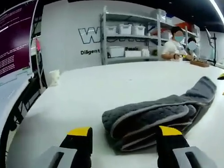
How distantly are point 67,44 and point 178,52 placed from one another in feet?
8.285

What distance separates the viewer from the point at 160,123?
0.117 m

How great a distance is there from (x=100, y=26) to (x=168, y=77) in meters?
2.492

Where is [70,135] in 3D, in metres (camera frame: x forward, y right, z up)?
(0.084, -0.046, -0.053)

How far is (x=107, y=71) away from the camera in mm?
732

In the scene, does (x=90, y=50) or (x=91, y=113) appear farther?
(x=90, y=50)

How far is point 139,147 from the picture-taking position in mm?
124

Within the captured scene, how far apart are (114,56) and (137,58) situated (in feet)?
2.066

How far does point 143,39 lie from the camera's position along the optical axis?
2754 mm

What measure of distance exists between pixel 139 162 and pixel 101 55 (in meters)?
2.665

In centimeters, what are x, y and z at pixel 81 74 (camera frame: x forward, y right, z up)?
(72.0, -23.7, 7.4)

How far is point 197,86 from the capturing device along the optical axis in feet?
0.937

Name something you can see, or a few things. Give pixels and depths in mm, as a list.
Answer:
- folded towel (158, 115): 124 mm

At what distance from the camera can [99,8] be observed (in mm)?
2114

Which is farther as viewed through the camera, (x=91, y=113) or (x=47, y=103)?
(x=47, y=103)

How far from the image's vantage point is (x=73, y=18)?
199.5cm

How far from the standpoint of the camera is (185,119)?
123 mm

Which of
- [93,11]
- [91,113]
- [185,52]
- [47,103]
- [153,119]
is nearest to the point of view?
[153,119]
